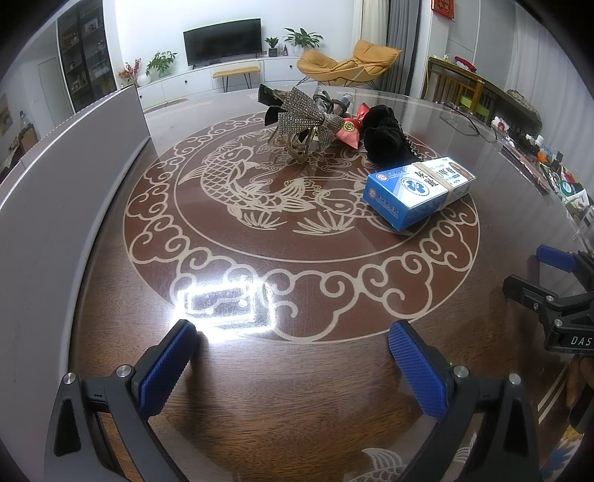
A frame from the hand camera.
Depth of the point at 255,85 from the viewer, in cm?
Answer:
roughly 202.2 centimeters
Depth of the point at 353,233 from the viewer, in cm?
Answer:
roughly 15.3 centimeters
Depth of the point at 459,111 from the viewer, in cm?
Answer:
roughly 40.2 centimeters
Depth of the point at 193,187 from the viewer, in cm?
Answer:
roughly 18.6 centimeters
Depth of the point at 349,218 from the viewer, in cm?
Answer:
roughly 16.1 centimeters
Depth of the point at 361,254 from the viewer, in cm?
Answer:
roughly 14.3 centimeters
